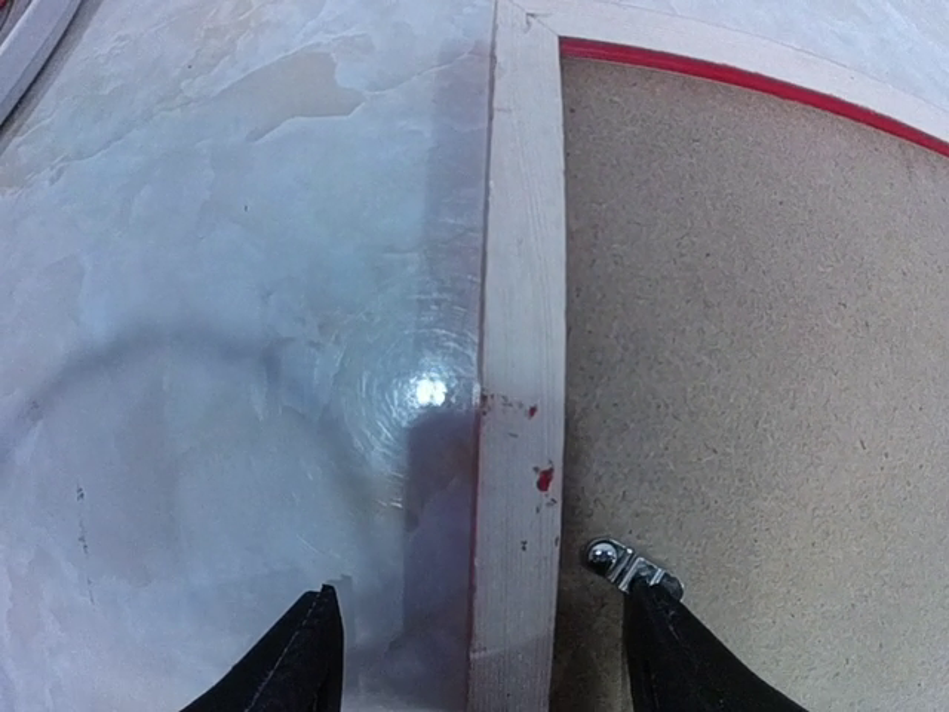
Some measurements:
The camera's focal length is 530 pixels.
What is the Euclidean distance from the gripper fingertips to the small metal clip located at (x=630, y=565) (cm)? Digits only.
3.2

